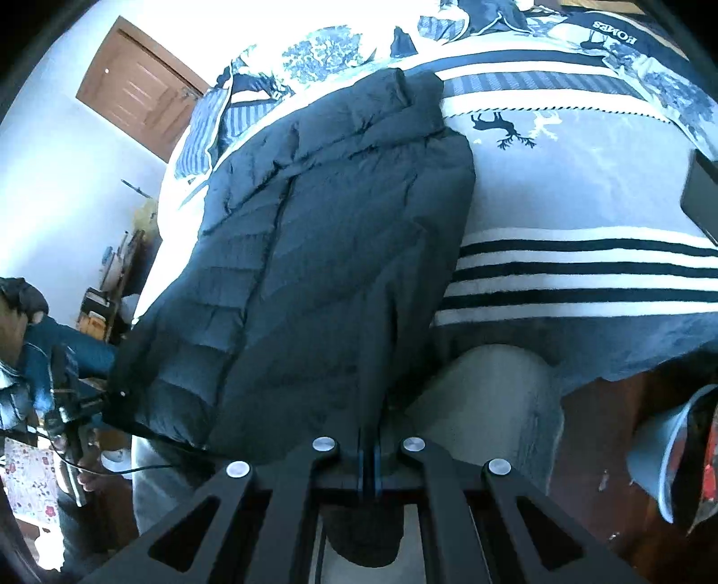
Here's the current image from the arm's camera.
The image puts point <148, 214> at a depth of 140.2 centimeters.
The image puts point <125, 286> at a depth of 128.0 centimeters.
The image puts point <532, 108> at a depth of 22.1 centimeters.
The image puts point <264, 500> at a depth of 6.2 centimeters.
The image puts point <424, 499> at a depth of 6.0 centimeters.
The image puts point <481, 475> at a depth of 6.6 centimeters.
